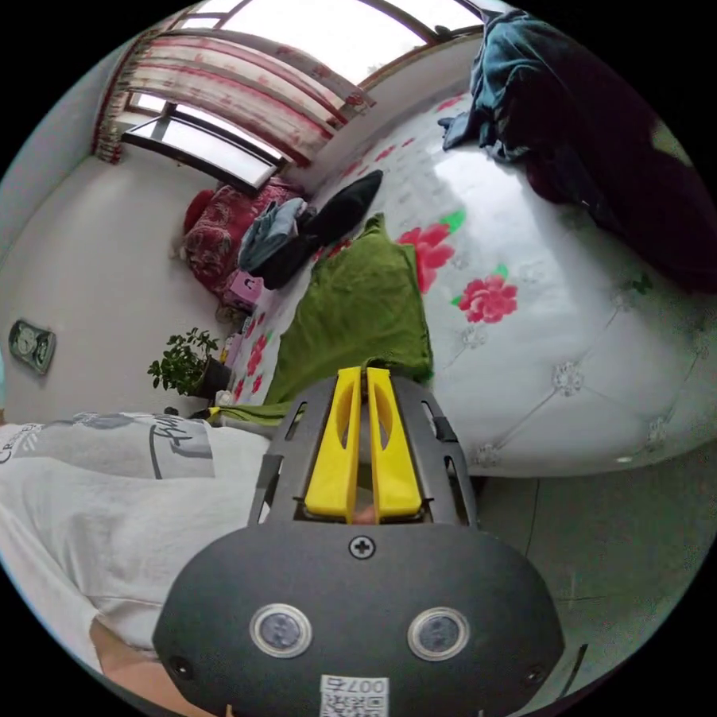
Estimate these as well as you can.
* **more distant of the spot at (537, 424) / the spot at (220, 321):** spot at (220, 321)
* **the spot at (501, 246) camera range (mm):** 357
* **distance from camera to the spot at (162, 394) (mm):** 1527
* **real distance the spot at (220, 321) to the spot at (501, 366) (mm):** 2409
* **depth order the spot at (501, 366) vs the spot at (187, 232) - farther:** spot at (187, 232)
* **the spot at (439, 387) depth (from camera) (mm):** 352
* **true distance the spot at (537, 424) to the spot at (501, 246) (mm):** 332
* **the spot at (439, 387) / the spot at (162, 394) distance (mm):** 2253
